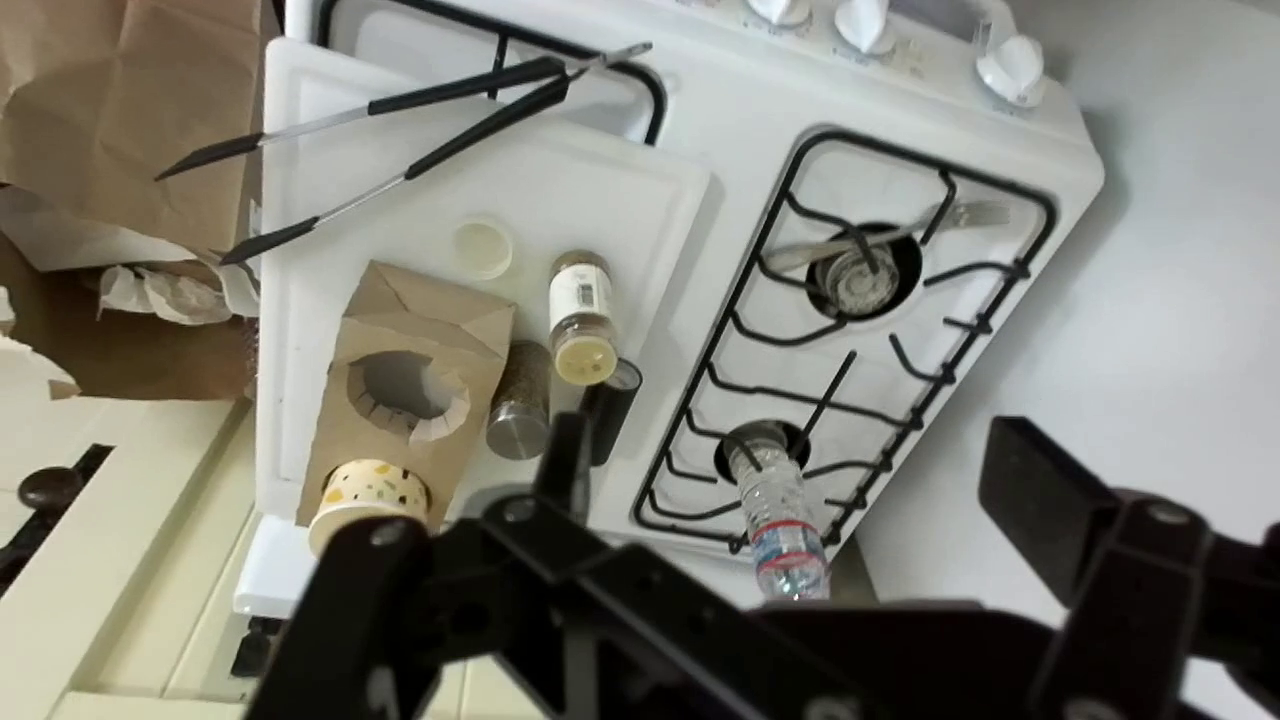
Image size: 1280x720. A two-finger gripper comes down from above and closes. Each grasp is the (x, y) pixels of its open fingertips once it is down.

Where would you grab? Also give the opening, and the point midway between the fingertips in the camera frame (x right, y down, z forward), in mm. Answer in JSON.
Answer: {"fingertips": [[745, 568], [834, 548]], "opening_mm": 80, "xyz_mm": [128, 175, 649]}

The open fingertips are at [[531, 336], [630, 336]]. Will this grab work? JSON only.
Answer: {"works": true}

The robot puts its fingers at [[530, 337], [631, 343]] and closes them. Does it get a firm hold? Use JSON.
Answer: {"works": true}

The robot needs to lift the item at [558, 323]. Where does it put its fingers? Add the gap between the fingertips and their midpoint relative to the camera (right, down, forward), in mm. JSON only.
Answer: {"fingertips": [[533, 332], [629, 327]], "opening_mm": 64, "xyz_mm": [-42, -21, 485]}

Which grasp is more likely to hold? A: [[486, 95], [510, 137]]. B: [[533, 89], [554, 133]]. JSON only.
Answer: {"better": "A", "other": "off_balance"}

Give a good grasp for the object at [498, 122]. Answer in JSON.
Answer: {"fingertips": [[451, 114], [478, 157]]}

